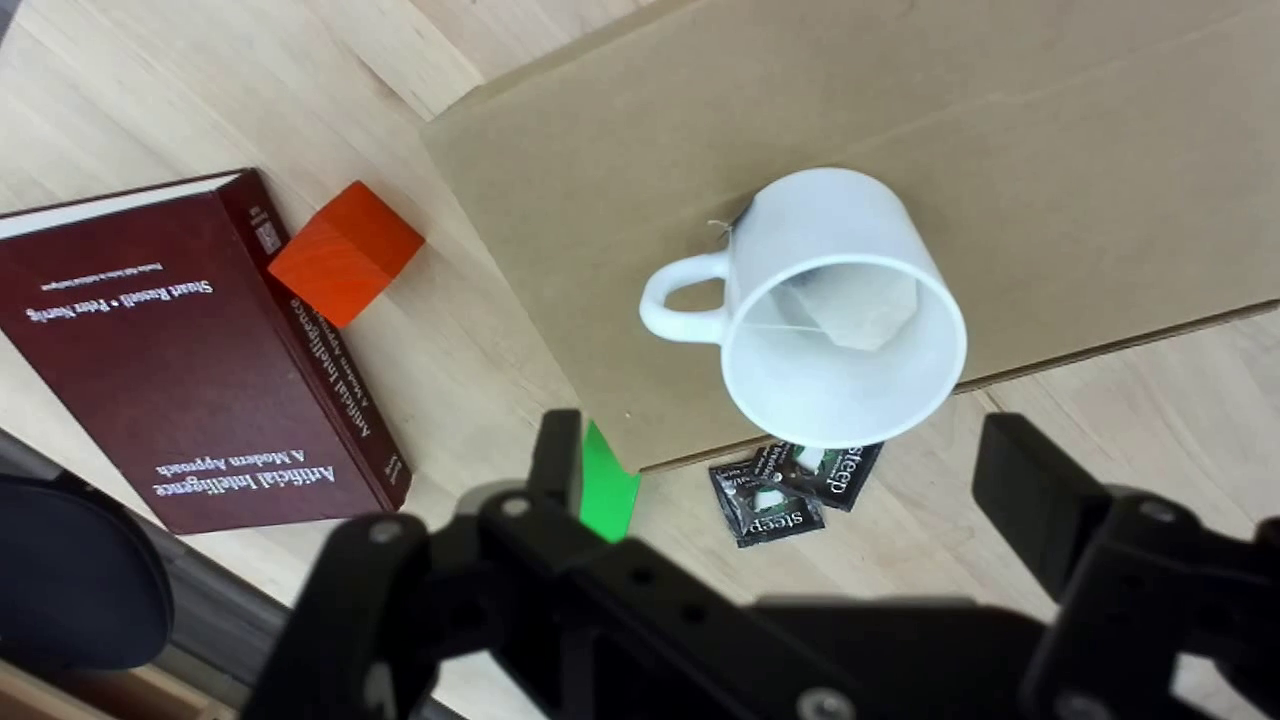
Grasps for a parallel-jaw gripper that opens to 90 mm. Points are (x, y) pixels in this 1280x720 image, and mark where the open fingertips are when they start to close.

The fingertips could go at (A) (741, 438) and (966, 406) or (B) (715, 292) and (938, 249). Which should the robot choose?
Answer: B

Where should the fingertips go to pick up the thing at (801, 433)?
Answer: [[716, 295], [937, 244]]

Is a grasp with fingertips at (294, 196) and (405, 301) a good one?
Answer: Yes

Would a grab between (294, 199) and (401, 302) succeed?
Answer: Yes

